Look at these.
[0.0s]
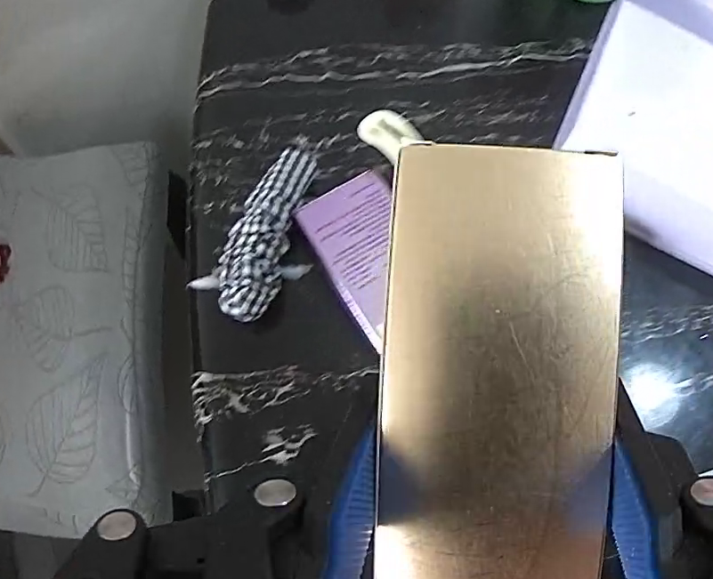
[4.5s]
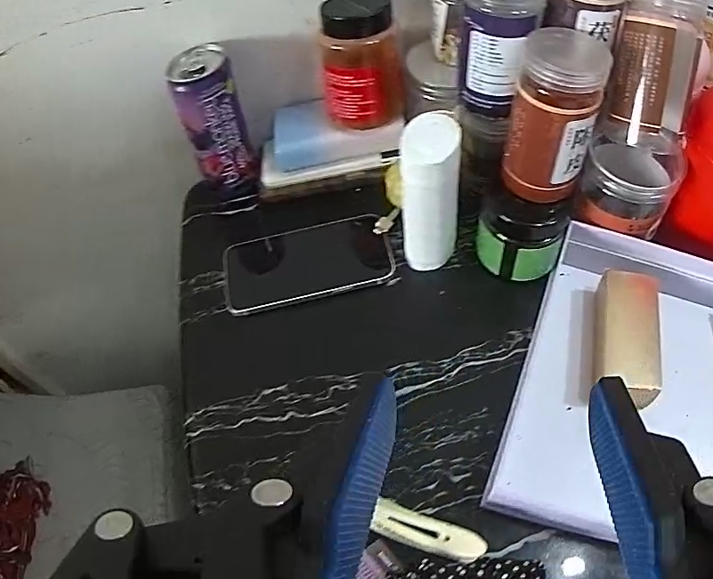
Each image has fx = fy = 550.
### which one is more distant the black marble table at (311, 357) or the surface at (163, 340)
the surface at (163, 340)

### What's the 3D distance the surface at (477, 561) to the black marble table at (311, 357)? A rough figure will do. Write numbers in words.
eight inches

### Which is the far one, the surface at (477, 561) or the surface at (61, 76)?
the surface at (61, 76)

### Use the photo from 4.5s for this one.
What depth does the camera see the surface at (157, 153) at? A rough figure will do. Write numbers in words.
twenty inches

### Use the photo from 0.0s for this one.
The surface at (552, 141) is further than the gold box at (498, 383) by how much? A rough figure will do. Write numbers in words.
nine inches

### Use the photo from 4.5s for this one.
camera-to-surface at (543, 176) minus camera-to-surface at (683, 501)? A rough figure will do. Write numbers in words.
eleven inches

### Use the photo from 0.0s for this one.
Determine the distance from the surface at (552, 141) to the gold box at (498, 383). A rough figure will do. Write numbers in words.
eleven inches

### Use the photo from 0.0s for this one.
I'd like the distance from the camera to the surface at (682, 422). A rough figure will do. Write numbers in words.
ten inches

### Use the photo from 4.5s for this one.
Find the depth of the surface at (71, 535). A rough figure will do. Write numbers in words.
twenty-five inches

